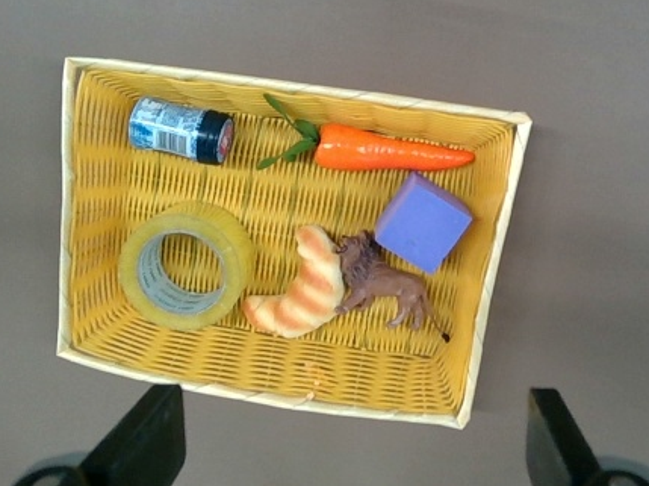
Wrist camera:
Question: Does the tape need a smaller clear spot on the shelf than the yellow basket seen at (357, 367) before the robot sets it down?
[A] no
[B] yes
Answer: [B] yes

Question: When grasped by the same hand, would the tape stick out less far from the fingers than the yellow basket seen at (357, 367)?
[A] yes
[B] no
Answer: [A] yes

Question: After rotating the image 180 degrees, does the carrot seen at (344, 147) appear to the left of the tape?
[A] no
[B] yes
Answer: [B] yes

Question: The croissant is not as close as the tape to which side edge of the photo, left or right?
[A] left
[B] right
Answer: [A] left

